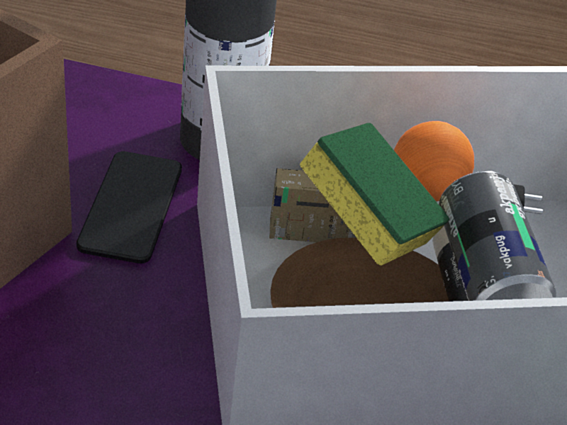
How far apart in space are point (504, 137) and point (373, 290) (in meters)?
0.212

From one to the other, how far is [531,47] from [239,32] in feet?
5.578

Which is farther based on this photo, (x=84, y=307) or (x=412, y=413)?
(x=84, y=307)

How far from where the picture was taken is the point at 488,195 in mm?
855

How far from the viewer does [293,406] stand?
0.815 meters

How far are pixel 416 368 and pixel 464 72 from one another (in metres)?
0.316

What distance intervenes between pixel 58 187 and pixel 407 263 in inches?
13.09

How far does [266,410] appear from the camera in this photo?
0.814m

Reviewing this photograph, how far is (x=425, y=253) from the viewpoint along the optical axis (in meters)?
1.043

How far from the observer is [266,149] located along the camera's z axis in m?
1.017

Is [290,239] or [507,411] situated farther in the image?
[290,239]

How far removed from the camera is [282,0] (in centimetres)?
260.6

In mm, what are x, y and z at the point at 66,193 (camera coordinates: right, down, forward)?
(-201, -17, 980)

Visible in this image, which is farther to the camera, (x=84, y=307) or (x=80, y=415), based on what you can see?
(x=84, y=307)

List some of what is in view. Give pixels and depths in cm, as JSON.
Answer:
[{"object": "can", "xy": [493, 240], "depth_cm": 82.3}, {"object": "phone", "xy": [130, 207], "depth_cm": 104.0}]

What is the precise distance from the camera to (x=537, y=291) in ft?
2.646

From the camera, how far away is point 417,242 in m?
0.857

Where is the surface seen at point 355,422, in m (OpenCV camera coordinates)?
(0.057, 0.167, 0.841)
